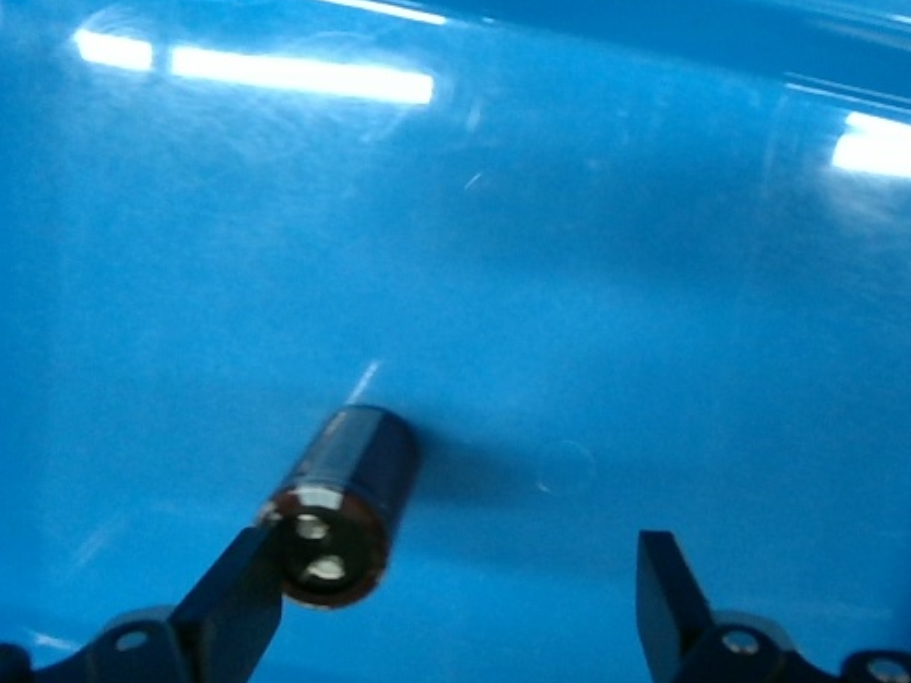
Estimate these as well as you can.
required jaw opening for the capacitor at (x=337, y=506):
3 centimetres
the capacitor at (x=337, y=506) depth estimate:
15 centimetres
